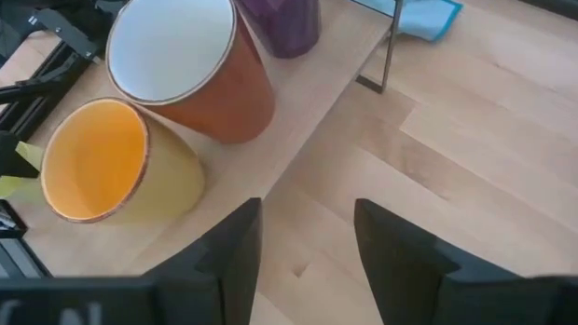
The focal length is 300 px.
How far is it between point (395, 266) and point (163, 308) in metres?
0.060

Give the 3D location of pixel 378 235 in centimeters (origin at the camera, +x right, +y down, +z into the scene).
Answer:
(2.6, 2.1, 8.7)

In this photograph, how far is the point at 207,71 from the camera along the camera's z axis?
0.587 ft

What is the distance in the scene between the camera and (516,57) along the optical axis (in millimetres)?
395

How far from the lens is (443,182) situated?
1.239ft

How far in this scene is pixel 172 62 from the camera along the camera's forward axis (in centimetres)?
18.6

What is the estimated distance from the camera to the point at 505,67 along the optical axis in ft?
1.296

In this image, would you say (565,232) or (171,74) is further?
(565,232)

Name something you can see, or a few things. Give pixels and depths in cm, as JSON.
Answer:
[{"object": "orange mug", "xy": [100, 162], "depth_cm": 23.8}]

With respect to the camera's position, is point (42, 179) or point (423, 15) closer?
point (42, 179)

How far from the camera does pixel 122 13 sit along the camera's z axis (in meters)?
0.206

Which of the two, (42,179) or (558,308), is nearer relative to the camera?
(558,308)

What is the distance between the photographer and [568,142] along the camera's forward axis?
357 mm

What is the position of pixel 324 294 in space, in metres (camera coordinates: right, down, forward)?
(0.045, 0.165, 0.378)

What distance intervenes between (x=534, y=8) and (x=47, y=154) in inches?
22.50

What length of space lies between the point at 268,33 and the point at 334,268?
28.4 centimetres

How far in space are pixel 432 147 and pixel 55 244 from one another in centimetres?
45.1

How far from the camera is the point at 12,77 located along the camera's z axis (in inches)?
24.06
